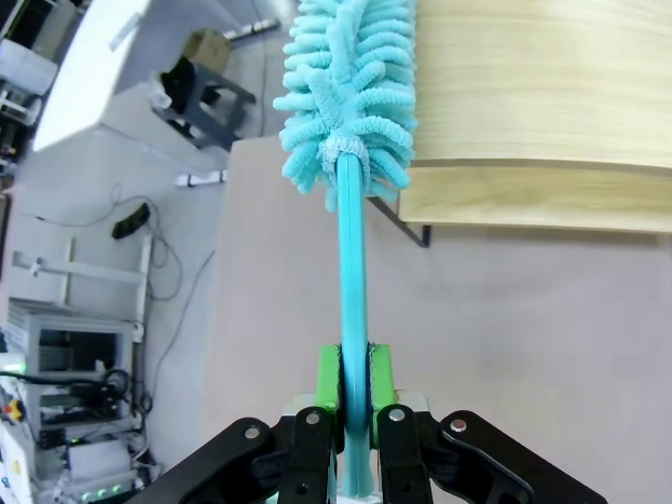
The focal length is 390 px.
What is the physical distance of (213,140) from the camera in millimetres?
1867

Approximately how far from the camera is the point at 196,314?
72.44 inches

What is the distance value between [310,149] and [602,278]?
497 mm

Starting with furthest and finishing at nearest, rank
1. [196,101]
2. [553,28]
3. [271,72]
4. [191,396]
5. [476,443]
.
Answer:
[271,72] → [191,396] → [196,101] → [553,28] → [476,443]

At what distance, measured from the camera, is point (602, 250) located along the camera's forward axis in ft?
1.546

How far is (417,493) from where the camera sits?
0.246ft

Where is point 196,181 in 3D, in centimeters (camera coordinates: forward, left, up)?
(197.0, 73.7, 37.2)

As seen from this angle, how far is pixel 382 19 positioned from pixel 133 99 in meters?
2.794

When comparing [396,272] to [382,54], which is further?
[396,272]

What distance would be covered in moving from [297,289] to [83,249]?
2.422 m

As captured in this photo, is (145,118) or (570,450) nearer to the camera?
(570,450)

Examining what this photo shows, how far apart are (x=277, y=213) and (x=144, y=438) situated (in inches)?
74.37

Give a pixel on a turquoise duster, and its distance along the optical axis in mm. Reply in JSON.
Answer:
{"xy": [353, 97], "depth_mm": 162}

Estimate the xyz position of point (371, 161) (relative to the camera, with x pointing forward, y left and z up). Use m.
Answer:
(0.166, -0.015, 0.039)

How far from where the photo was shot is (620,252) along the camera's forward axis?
459 mm

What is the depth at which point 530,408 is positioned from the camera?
0.477 metres

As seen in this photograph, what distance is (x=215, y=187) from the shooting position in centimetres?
194.0

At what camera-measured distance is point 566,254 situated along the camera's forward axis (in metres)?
0.492
